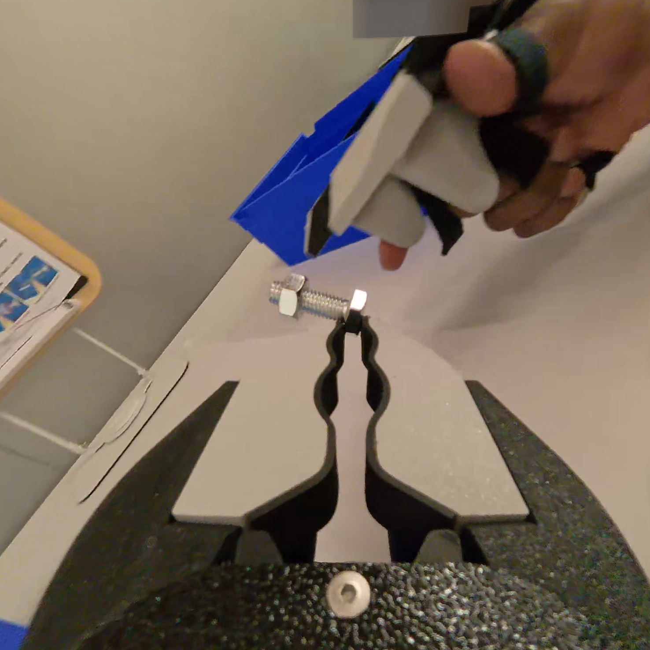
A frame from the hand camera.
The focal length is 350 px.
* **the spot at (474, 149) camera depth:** 5.4 in.
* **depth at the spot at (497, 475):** 2.6 in.
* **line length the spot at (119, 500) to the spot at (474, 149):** 6.1 in.
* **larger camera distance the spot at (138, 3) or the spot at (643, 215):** The spot at (138, 3).
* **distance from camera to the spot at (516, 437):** 3.0 in.
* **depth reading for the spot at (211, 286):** 30.3 in.
